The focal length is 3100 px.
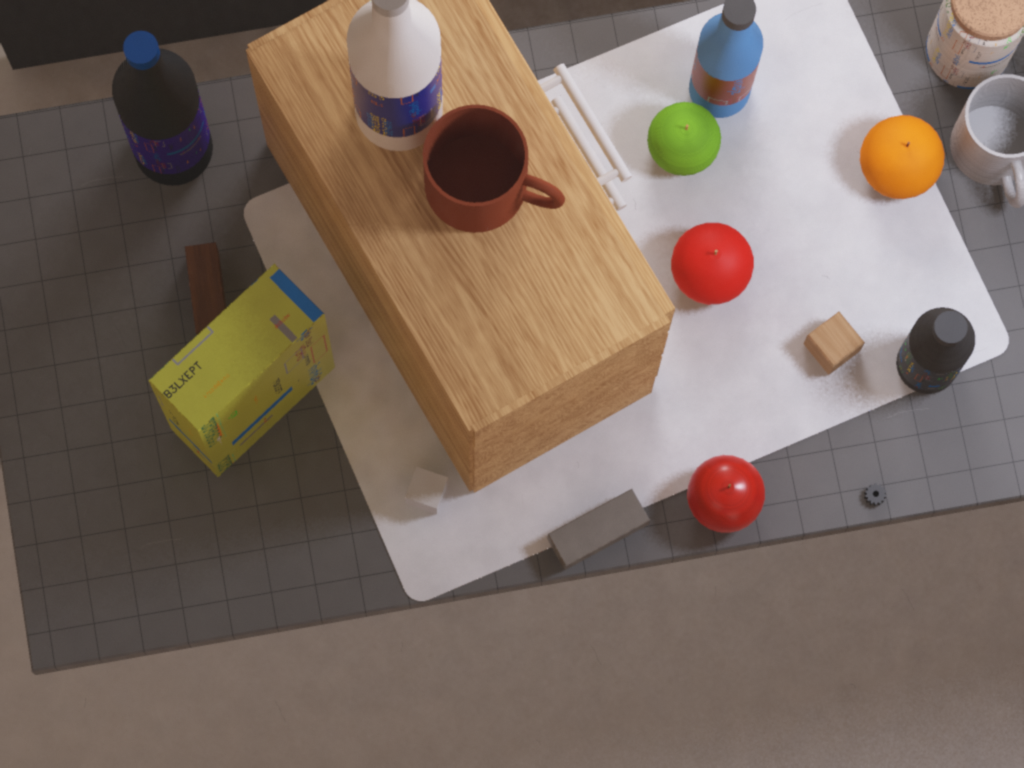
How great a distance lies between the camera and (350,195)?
2.673 metres

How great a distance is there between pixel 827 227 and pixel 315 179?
0.534 metres

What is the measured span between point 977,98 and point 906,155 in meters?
0.101

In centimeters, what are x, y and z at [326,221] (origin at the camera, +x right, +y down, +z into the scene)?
(-16.9, -14.8, 283.0)

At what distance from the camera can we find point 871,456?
2.922 m

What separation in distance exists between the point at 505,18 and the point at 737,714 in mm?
907

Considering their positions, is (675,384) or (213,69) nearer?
(675,384)

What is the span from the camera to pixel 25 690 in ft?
12.028

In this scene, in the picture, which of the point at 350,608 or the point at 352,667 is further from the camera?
the point at 352,667

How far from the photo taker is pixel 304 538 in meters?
2.899

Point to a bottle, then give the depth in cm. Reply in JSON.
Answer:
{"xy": [161, 112], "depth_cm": 277.3}

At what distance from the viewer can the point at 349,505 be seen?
9.534 feet

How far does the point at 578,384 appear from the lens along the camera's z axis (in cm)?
268.7

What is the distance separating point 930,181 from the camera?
292.6 cm

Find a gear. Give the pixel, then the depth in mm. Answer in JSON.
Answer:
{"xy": [875, 490], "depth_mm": 2905}

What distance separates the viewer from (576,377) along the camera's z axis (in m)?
2.652

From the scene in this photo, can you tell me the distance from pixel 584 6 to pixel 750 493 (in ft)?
3.822

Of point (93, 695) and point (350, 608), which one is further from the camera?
point (93, 695)

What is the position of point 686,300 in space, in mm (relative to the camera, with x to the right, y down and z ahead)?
(166, -79, 2951)
